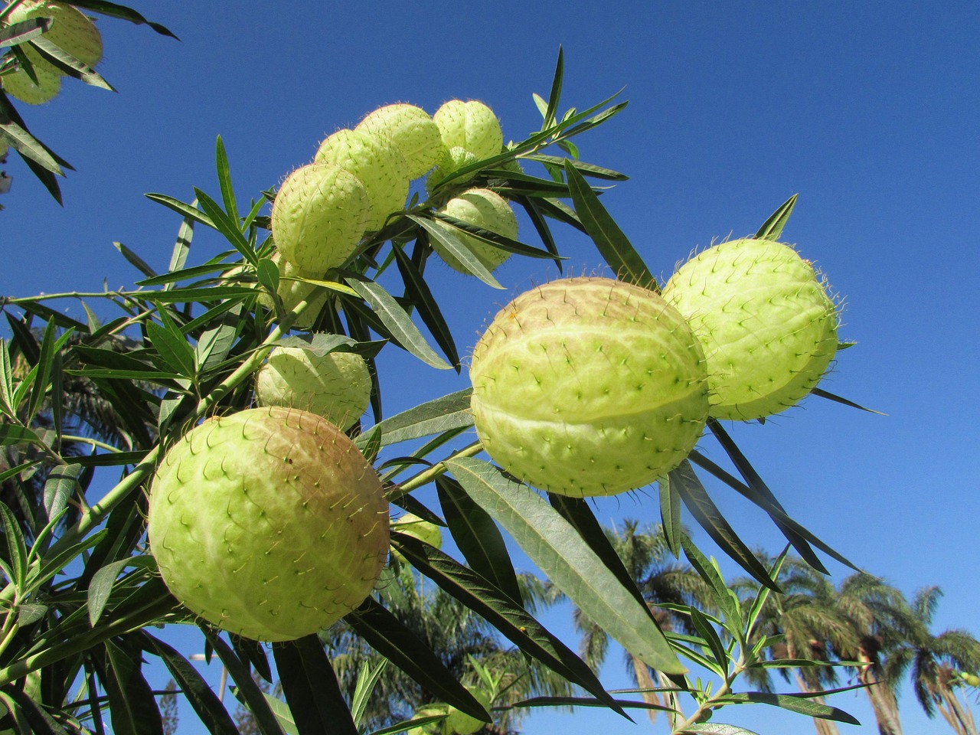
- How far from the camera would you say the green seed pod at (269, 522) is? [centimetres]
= 21.9
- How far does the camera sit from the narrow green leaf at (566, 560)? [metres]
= 0.224
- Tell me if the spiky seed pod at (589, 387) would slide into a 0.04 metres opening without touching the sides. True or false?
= false
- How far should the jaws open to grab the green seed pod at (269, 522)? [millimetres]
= 61
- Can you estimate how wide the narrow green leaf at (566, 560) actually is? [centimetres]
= 1.3
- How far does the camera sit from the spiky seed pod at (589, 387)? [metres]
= 0.221
